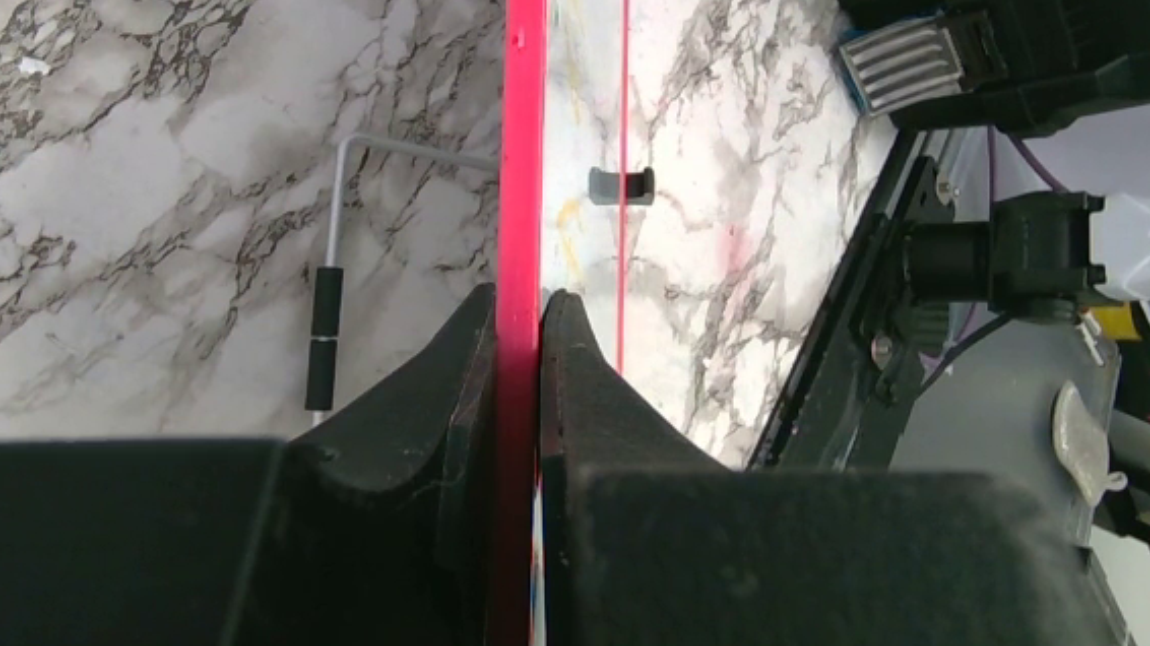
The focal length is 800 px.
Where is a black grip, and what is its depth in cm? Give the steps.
Location: (324, 352)
Endpoints: (318, 410), (324, 339)
Apparent span = sqrt((324 - 318)**2 + (410 - 339)**2) = 71 px
Actual span ~ 2.6 cm
Depth = focal length * actual span / apparent span = 800 * 2.6 / 71 = 29.3 cm
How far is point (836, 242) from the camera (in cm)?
57.6
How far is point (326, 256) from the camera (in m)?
0.31
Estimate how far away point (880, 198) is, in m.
0.63
